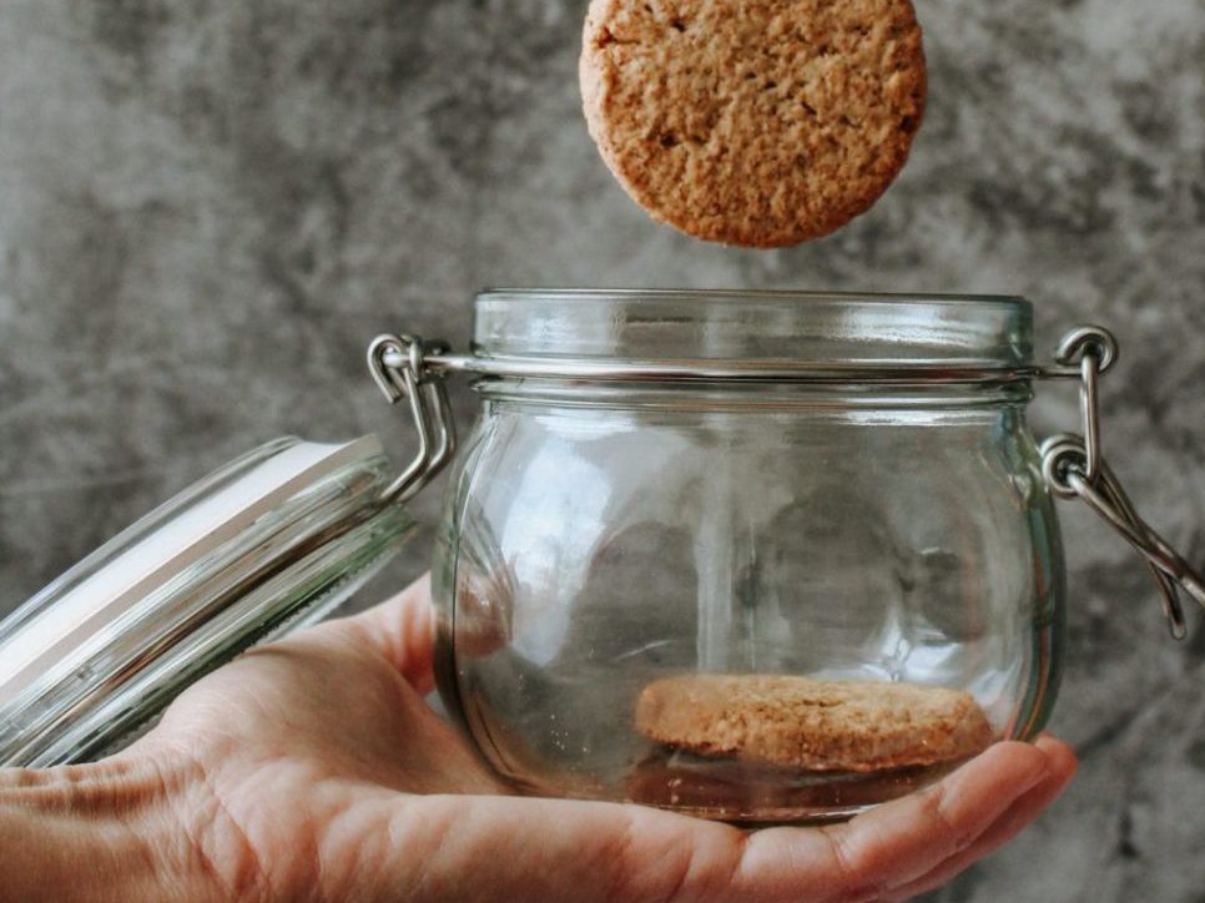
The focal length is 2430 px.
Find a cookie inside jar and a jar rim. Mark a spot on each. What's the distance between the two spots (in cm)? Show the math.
Cookie inside jar: at (797, 741), depth ≈ 40.8 cm
Jar rim: at (752, 327), depth ≈ 41.0 cm
Gap across the image ≈ 7.0 cm
Depth gap = 41.0 - 40.8 = 0.2 cm
Total distance = sqrt(gap across the image^2 + depth gap^2) = sqrt(7.0^2 + 0.2^2) = 7.0 cm
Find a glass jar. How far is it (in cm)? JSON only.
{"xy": [749, 549], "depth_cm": 41.5}
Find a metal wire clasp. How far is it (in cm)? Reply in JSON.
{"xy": [1108, 493], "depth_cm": 43.8}
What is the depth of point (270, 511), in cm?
42.3
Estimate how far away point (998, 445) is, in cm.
43.8
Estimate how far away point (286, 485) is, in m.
0.426
